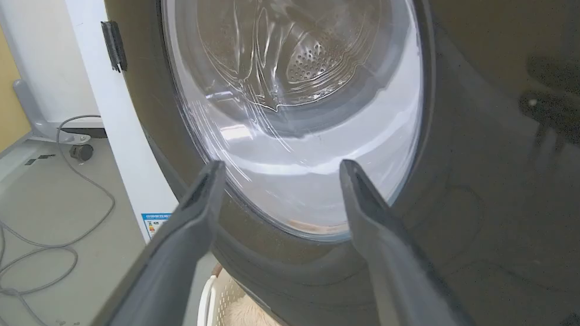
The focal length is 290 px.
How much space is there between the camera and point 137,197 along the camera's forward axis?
54.3 centimetres

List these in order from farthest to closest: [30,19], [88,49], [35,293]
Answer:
[30,19] > [35,293] > [88,49]

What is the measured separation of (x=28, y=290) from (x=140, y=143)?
0.436m

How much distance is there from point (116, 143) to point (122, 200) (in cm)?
39.7

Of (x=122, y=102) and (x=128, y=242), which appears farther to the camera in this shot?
(x=128, y=242)

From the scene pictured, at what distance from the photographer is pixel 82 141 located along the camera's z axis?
0.932 metres

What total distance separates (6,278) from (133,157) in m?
0.447

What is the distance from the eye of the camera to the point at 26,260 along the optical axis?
25.11 inches

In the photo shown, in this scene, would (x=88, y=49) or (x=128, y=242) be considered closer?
(x=88, y=49)

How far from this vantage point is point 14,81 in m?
0.846

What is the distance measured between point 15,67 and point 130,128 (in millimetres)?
754

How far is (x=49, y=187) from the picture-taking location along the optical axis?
842 mm

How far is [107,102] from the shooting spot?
42.9 cm

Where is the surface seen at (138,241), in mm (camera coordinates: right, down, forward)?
(-362, 189, 686)

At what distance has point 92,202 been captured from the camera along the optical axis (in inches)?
31.16

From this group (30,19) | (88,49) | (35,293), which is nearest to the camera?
(88,49)

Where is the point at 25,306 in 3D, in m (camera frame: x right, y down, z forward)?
(-0.529, 0.289, 0.553)

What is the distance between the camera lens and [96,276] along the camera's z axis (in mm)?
614

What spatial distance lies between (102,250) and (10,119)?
0.577 m

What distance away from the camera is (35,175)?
2.896 ft

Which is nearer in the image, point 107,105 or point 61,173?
point 107,105

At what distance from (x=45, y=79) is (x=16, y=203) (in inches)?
16.30

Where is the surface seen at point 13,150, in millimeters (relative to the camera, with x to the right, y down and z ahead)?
(-881, -40, 872)
